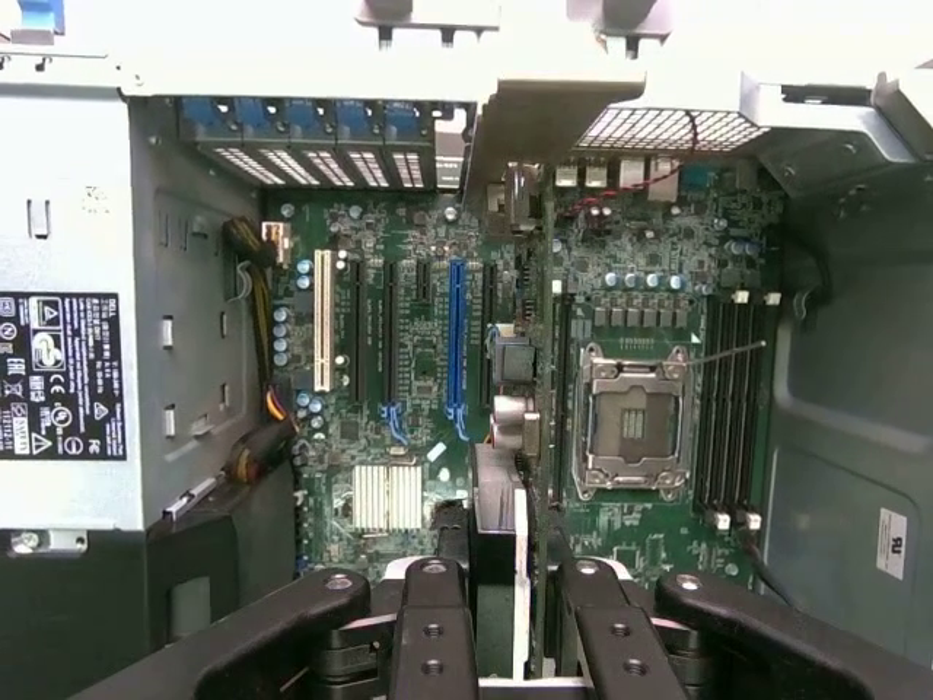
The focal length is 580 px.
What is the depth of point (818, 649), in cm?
8.1
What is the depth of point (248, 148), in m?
0.26
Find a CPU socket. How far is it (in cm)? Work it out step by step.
Location: (633, 401)
Edge pixels: (628, 488), (634, 360)
Size in the image = sqrt((634 - 628)^2 + (488 - 360)^2) = 128 px
Real size ≈ 8.4 cm
Distance from the camera = focal length * real size / size in the image = 580 * 8.4 / 128 = 38.1 cm
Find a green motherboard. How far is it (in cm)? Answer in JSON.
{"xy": [643, 269], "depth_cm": 36.3}
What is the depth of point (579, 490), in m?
0.37
